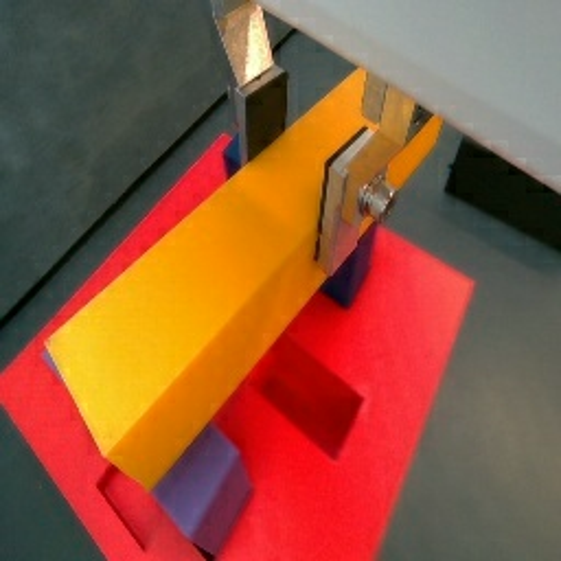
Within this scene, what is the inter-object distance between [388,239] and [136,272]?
0.192 meters

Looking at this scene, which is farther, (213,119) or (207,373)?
(213,119)

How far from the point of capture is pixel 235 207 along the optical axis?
12.7cm

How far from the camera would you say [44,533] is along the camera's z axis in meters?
0.227

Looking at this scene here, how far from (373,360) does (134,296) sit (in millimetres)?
152

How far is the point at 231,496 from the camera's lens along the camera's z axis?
15.1 cm

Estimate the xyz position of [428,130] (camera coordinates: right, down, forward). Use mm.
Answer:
(78, -58, 173)

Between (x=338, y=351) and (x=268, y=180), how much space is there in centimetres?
11.2

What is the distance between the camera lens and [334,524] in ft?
0.568

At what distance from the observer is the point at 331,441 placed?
0.237 m

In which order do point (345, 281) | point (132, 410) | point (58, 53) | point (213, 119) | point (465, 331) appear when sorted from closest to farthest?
point (132, 410) < point (345, 281) < point (465, 331) < point (58, 53) < point (213, 119)

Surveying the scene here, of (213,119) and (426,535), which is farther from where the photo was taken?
(213,119)

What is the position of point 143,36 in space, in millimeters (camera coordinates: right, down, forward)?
(-143, -203, 373)

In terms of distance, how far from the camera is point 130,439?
0.305 feet

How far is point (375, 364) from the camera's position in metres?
0.211

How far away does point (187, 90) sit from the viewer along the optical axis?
40.0cm

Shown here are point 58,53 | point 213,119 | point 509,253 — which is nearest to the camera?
point 509,253

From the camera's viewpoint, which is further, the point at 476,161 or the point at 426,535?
the point at 476,161

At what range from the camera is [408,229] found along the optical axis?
0.326 metres

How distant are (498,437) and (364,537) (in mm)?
133

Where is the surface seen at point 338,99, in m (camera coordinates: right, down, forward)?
(0.030, -0.064, 0.159)

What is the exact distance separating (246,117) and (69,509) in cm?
23.4

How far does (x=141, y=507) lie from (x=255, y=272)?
5.59 inches
